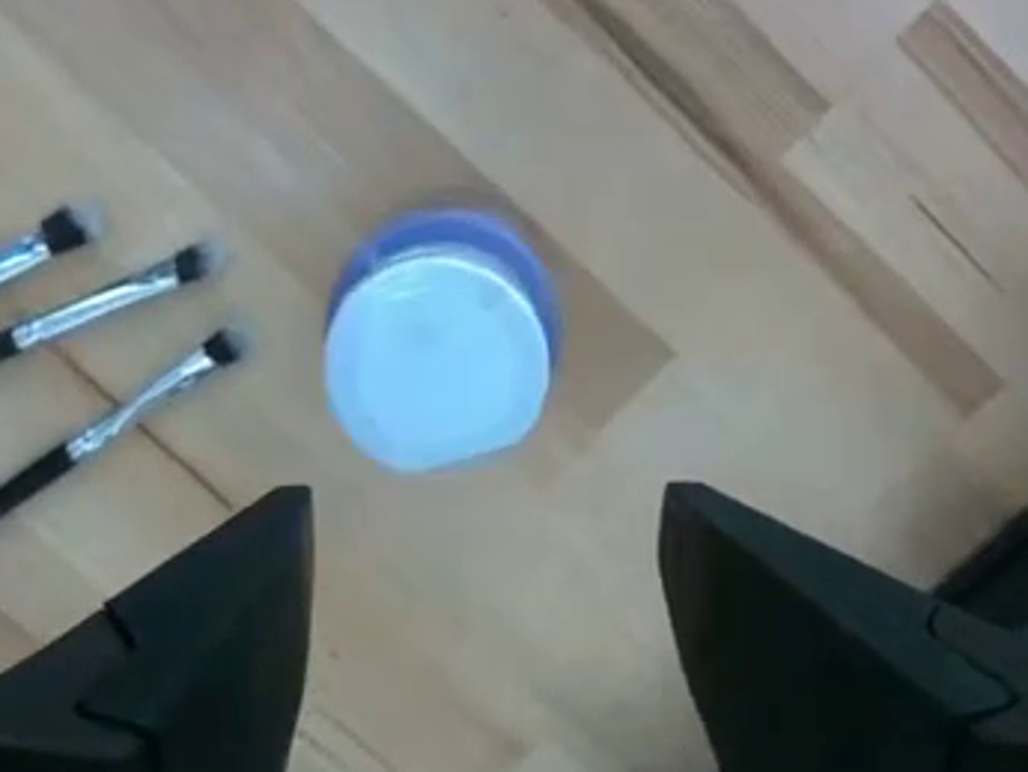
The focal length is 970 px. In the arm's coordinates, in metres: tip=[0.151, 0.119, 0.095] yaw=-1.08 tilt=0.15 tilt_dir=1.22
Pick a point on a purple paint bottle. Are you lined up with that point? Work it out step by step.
Purple paint bottle: at (439, 341)
Spot straight below the gripper: (516, 332)
Gap right in the picture ≈ -0.009 m
Gap up in the picture ≈ 0.019 m
Picture right, in the arm's axes = (cos(yaw), sin(yaw)) = (cos(-1.08), sin(-1.08)) = (0.471, -0.882)
Picture up, in the arm's axes = (-sin(yaw), cos(yaw)) = (0.882, 0.471)
Move = gap right × picture right + gap up × picture up = -0.009 × (0.471, -0.882) + 0.019 × (0.882, 0.471) = (0.013, 0.017) m
New position = tip + move = (0.151, 0.119) + (0.013, 0.017) = (0.164, 0.136) m
Distance to move = √(0.013² + 0.017²) = 0.021 m
Lined up (within 0.02 m)? 0.021 ≥ 0.02, so no
